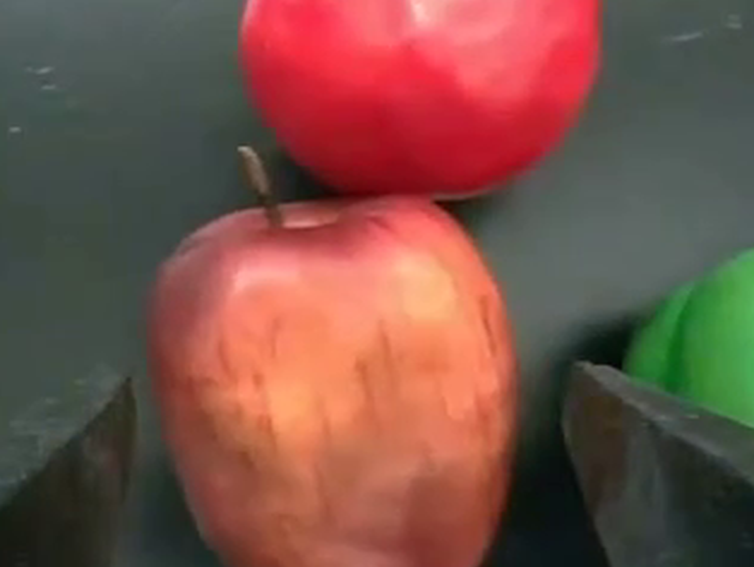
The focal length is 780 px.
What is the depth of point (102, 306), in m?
0.18
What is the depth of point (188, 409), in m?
0.12
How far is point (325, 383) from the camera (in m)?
0.11
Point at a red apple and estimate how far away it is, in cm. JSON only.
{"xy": [332, 351], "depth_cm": 11.4}
